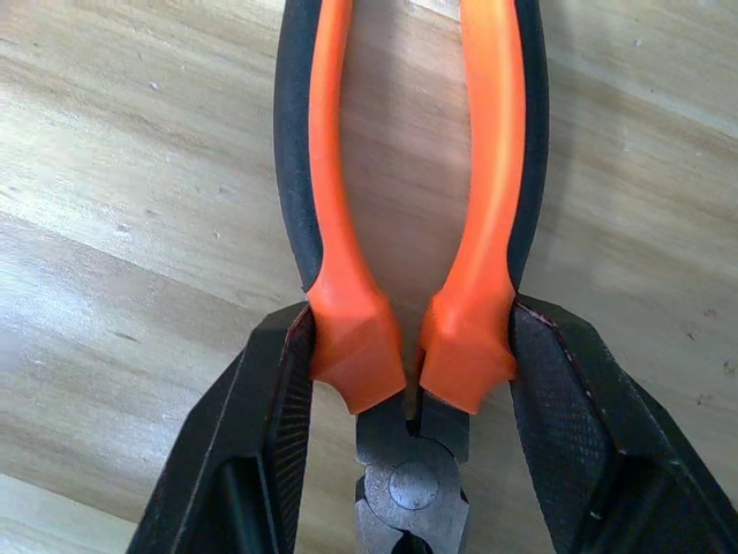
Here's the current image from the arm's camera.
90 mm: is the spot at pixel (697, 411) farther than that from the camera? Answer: Yes
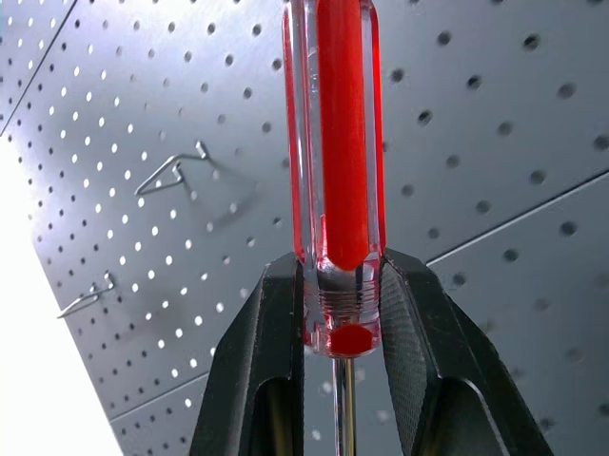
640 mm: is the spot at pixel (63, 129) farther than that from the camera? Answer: No
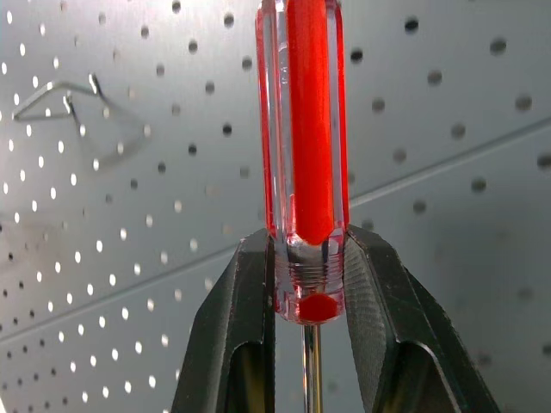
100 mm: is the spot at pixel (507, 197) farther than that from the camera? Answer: Yes
